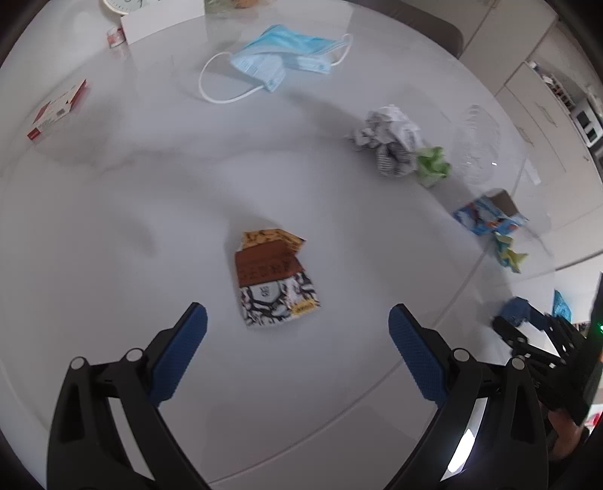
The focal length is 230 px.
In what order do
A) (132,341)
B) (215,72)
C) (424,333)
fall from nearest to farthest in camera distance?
1. (424,333)
2. (132,341)
3. (215,72)

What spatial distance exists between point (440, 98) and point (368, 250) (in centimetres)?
31.8

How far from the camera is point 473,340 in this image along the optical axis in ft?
0.541

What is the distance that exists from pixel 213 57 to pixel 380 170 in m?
0.278

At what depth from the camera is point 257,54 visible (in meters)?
0.180

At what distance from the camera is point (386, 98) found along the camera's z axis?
0.240m

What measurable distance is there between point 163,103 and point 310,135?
17.7 centimetres

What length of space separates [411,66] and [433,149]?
0.880 ft

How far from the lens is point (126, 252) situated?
0.491 feet

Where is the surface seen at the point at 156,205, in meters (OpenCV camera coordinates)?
(-0.116, -0.033, 0.164)

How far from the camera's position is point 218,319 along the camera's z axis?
5.82 inches

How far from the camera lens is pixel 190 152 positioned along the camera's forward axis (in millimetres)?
181

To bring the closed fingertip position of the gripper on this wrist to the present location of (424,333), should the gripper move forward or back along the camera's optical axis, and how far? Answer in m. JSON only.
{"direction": "back", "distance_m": 0.051}

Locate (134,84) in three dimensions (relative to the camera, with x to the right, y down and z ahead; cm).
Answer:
(-22.9, -22.7, 20.5)

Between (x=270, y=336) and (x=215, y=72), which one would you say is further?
(x=215, y=72)

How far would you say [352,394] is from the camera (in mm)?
143

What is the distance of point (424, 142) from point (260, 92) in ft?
0.646

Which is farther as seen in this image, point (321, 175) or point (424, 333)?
point (321, 175)

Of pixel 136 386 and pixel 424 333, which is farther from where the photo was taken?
pixel 424 333

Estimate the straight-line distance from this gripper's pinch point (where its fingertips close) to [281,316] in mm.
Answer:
20

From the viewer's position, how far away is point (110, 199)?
0.521 feet

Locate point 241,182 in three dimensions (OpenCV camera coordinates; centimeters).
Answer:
(-4.5, -5.1, 17.8)

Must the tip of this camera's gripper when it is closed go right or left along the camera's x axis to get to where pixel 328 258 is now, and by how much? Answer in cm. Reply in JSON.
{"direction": "right", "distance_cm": 2.4}

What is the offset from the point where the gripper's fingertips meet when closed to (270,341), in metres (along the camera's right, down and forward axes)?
(-0.018, 0.030, 0.018)

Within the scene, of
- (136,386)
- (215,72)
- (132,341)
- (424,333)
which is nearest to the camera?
(136,386)

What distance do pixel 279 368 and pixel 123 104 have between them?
34.3cm

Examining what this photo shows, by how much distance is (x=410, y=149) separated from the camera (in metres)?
0.168
